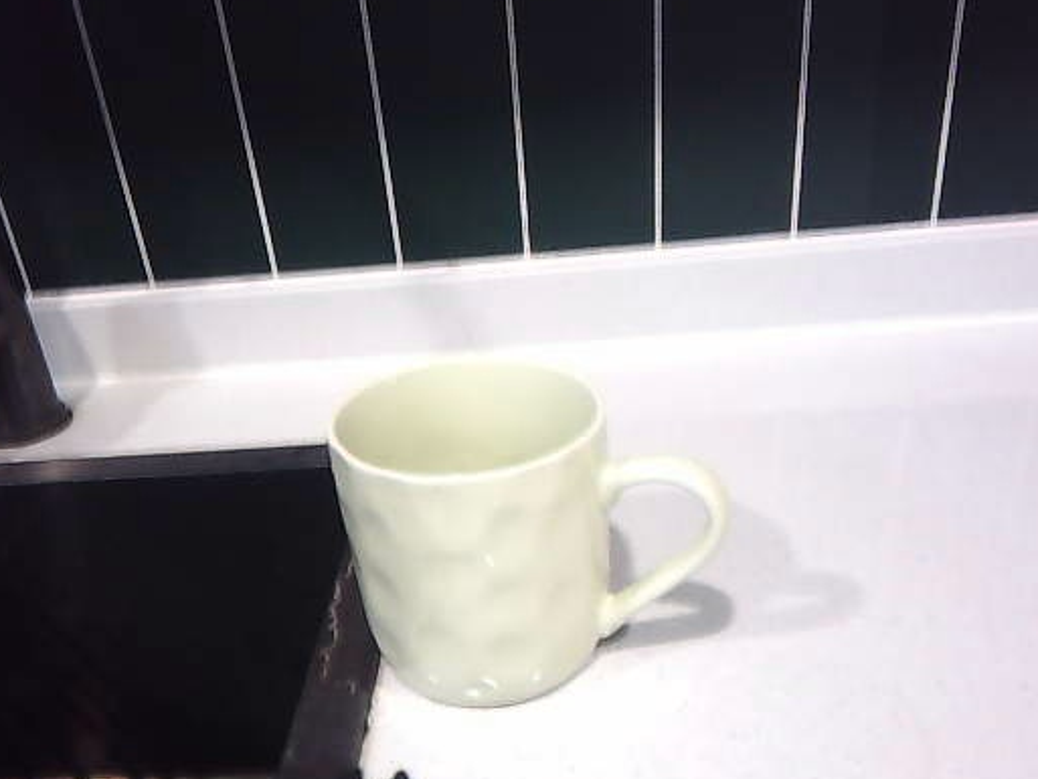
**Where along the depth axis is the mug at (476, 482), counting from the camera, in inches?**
Looks like 10.1 in.

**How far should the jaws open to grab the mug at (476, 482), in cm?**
10.5 cm, roughly.

